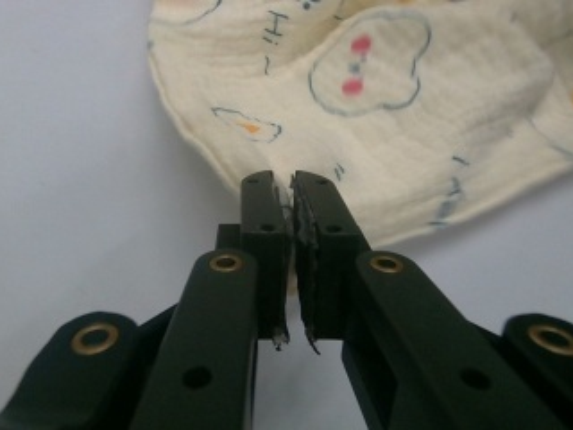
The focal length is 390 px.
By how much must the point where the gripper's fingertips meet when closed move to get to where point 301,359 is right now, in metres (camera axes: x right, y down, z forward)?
(0.003, 0.045, 0.014)

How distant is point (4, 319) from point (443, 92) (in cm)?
19.3

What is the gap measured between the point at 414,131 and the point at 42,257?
0.502ft

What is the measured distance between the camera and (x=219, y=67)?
171 mm

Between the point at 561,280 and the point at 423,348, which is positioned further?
the point at 561,280

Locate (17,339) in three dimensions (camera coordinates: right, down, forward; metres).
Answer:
(-0.084, 0.039, 0.114)

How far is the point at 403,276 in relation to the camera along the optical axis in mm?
74

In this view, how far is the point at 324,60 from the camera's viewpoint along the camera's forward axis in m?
0.178

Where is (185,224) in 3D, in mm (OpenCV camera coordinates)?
(-38, 4, 144)

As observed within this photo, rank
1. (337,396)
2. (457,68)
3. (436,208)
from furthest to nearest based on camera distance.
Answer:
(457,68)
(436,208)
(337,396)

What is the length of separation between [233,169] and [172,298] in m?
0.048

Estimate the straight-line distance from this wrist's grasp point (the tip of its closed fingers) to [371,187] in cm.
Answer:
4.8

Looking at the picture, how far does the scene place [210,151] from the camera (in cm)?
13.2

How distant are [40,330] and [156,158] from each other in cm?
7.6

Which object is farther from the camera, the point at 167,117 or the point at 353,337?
the point at 167,117

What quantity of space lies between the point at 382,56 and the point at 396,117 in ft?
0.106

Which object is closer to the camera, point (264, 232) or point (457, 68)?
point (264, 232)

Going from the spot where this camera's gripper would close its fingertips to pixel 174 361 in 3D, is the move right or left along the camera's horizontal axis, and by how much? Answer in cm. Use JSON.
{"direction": "left", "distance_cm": 1.7}

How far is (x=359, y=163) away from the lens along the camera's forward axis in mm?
155

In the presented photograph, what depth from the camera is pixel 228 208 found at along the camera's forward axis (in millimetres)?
149

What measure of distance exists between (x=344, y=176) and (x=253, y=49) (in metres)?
0.075

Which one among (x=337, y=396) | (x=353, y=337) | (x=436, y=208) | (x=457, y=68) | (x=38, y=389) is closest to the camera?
(x=38, y=389)

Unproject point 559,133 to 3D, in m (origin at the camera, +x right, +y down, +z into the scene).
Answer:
(0.120, -0.036, 0.179)

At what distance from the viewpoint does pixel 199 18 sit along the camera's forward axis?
6.76 inches

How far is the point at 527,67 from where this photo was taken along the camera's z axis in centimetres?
19.0

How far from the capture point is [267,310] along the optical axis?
87 millimetres

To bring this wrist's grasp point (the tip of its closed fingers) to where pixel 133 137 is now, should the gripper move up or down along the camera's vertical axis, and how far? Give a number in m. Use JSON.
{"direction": "up", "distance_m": 0.035}
